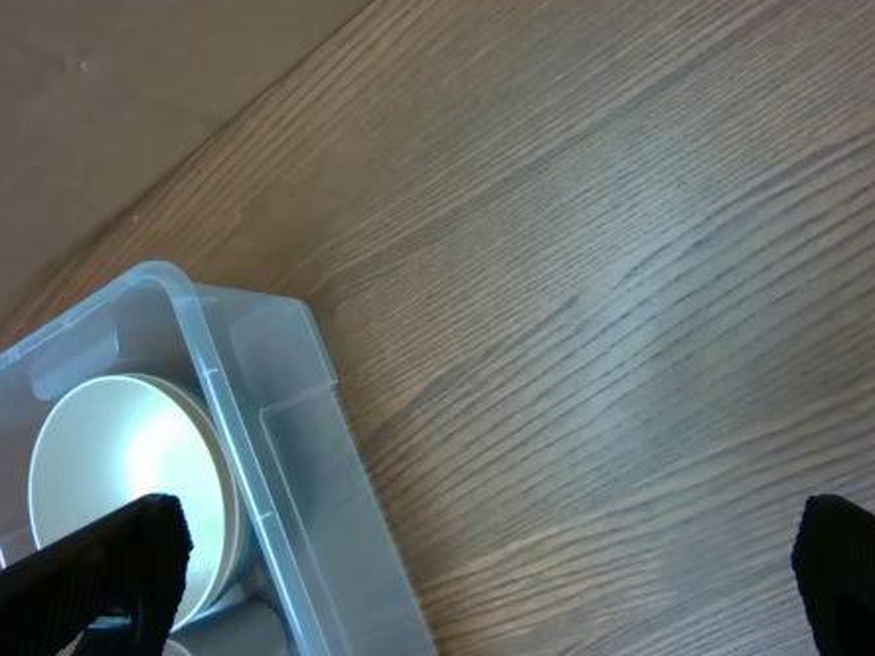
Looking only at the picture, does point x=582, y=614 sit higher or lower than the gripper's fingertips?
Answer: lower
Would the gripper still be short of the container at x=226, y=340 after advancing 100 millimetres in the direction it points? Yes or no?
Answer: yes
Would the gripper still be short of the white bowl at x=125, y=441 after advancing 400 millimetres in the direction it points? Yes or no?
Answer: no
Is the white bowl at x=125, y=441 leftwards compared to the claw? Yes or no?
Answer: yes
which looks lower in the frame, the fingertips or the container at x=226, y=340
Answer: the fingertips
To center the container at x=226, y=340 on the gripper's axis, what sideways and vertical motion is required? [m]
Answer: left by 0.146 and down by 0.101
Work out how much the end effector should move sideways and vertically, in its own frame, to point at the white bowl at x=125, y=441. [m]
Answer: left by 0.250 and down by 0.203
